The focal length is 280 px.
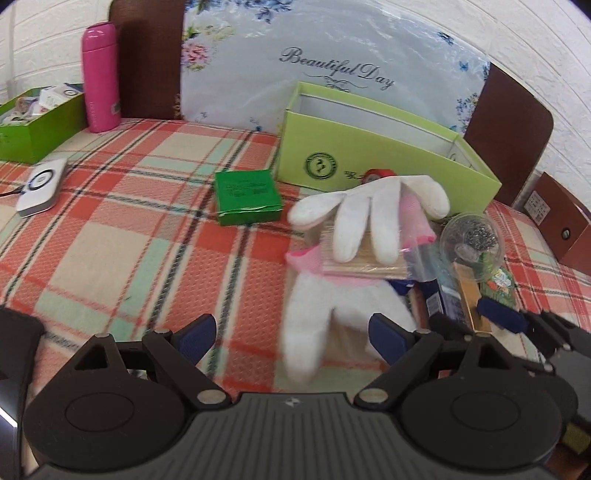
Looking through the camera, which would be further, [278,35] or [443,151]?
[443,151]

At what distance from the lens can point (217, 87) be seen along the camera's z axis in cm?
37.0

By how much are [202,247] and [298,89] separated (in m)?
0.253

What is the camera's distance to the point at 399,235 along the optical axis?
219 millimetres

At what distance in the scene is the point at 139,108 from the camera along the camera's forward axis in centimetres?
39.4

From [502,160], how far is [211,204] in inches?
20.66

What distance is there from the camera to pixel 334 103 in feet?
1.224

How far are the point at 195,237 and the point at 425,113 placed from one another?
15.44 inches

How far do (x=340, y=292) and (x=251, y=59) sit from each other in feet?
1.175

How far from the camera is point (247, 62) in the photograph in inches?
13.37

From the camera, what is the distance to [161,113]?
40.4cm

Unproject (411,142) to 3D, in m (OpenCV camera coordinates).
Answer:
(0.197, -0.177, 0.397)

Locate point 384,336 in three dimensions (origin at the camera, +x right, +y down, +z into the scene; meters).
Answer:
(0.043, 0.040, 0.118)

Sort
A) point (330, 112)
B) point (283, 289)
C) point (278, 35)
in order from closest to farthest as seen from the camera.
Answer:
1. point (283, 289)
2. point (278, 35)
3. point (330, 112)

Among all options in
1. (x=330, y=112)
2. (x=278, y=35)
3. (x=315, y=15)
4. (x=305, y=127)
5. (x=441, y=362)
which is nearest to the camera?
(x=441, y=362)

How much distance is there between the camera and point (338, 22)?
0.938 ft

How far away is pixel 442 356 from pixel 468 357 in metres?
0.012

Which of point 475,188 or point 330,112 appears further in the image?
point 330,112

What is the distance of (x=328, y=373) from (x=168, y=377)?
0.135 meters

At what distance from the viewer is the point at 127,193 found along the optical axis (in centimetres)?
25.6

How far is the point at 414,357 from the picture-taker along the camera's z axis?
77 millimetres

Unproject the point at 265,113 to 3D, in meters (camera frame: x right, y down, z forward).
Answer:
(-0.043, -0.220, 0.403)

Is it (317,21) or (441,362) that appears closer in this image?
(441,362)
